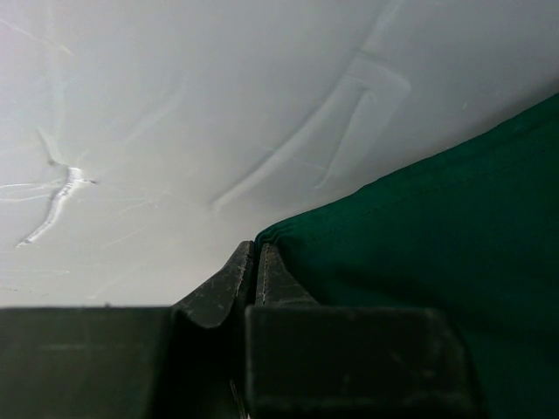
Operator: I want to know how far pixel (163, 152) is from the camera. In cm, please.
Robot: 10.8 centimetres
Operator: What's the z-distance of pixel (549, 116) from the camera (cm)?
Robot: 10.9 centimetres
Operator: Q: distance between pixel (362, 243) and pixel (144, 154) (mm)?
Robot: 93 millimetres
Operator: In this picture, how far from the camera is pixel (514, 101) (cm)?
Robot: 11.3 centimetres
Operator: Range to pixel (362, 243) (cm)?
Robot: 14.6 centimetres
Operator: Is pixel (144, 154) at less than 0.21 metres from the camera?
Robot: yep
